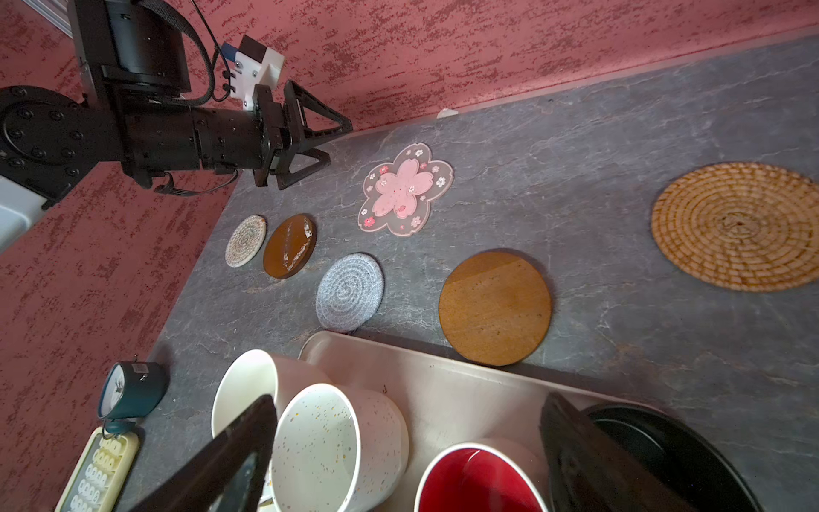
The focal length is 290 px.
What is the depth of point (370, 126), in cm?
56.4
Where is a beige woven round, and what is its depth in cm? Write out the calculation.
Position in the image: (735, 217)
Edge pixels: (735, 162), (735, 289)
Size in pixels = 289 - 162 = 127 px
True size ≈ 10.7 cm
Distance from the camera = focal length * true size / size in pixels = 290 * 10.7 / 127 = 24.4 cm
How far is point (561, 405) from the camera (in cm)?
8.5
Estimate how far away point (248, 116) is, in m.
0.296
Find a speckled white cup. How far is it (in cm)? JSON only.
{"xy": [342, 438], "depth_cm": 30.2}
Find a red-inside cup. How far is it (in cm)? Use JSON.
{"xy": [473, 482], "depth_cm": 23.4}
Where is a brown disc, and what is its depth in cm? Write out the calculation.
Position in the image: (496, 299)
Edge pixels: (481, 362), (509, 253)
Size in pixels = sqrt((509 - 481)^2 + (362 - 253)^2) = 113 px
True size ≈ 10.7 cm
Distance from the camera = focal length * true size / size in pixels = 290 * 10.7 / 113 = 27.5 cm
